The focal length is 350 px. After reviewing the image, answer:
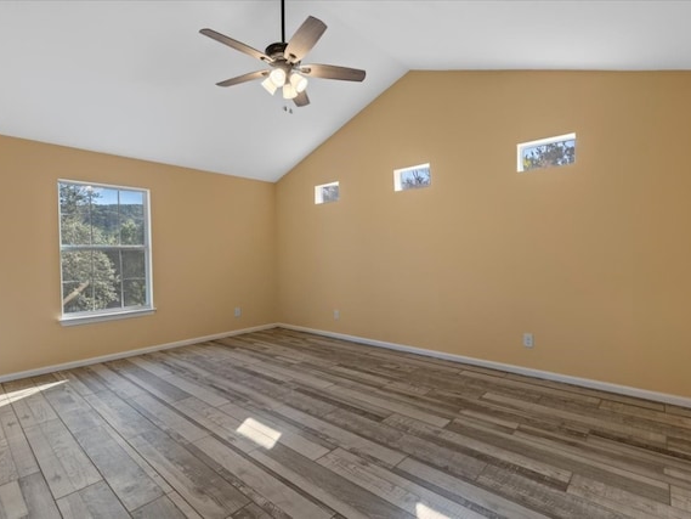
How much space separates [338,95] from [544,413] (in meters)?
3.88

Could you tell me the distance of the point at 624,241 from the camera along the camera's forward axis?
287cm

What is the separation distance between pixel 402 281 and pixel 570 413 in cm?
218

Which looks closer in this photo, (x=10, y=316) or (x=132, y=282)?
(x=10, y=316)

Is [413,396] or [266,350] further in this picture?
[266,350]

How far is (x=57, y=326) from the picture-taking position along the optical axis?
3912mm

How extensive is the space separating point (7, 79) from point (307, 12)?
260 cm

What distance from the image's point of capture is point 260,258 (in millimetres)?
5848

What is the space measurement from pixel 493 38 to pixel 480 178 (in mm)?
1268

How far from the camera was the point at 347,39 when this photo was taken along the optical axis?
3.48 meters

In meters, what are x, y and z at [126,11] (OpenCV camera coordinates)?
(-1.67, -1.89, 2.73)

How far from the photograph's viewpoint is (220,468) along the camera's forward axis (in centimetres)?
205

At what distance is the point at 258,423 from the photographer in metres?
2.58

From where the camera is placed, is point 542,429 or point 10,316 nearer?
point 542,429

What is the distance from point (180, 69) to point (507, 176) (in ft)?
10.9

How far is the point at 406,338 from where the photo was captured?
14.2ft

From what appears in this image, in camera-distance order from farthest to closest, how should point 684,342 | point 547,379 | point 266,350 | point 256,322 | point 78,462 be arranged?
1. point 256,322
2. point 266,350
3. point 547,379
4. point 684,342
5. point 78,462

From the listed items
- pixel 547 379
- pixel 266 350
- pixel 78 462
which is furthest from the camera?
pixel 266 350

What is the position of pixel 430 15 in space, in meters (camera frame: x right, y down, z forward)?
(0.67, -1.92, 2.77)

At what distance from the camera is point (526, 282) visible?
3.40m

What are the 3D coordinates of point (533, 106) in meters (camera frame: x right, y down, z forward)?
(1.77, -1.44, 3.30)

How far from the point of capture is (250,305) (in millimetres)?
5702

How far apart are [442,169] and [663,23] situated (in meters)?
2.09
